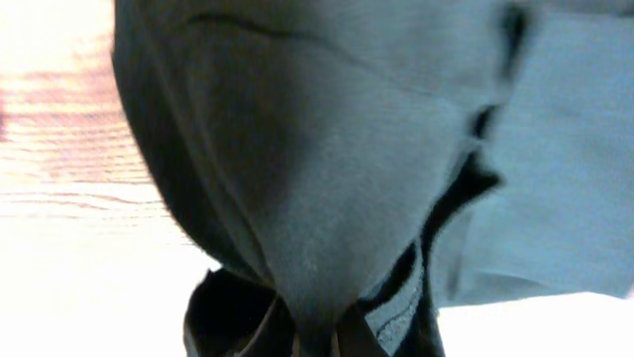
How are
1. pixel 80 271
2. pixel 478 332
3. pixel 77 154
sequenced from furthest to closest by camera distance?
1. pixel 478 332
2. pixel 80 271
3. pixel 77 154

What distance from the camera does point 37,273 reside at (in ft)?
0.676

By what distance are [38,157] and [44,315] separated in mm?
117

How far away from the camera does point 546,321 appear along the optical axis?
293 millimetres

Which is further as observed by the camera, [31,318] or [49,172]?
[31,318]

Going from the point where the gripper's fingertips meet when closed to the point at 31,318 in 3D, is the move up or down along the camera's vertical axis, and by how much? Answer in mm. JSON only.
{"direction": "down", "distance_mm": 62}

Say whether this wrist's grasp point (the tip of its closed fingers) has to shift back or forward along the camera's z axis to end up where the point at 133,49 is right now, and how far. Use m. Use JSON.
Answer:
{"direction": "forward", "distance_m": 0.070}

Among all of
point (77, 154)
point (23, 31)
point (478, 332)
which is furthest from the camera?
point (478, 332)

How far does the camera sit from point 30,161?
0.179 meters

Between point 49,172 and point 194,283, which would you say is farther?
point 194,283

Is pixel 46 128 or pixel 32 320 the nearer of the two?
pixel 46 128

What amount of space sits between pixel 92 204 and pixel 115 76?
0.080 meters

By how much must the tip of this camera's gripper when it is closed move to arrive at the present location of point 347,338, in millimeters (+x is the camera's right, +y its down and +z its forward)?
(6, -4, -35)

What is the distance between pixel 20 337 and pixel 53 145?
0.490ft

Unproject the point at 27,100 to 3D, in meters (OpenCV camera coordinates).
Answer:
(-0.153, -0.041, 0.168)

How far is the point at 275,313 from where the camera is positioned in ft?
0.227

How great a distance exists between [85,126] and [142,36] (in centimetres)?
6.0

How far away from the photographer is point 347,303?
0.251 ft

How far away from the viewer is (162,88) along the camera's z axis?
6.86 inches

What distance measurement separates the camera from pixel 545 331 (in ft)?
0.976

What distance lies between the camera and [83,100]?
0.172 m

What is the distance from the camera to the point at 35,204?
18.9 cm

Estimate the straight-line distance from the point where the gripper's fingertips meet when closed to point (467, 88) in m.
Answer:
0.158

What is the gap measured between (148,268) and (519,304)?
302mm

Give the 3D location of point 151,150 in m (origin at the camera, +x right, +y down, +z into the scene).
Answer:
(-0.097, -0.017, 0.185)

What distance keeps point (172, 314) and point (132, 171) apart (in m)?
0.113

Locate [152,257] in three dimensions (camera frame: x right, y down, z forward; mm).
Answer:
(-111, 52, 213)
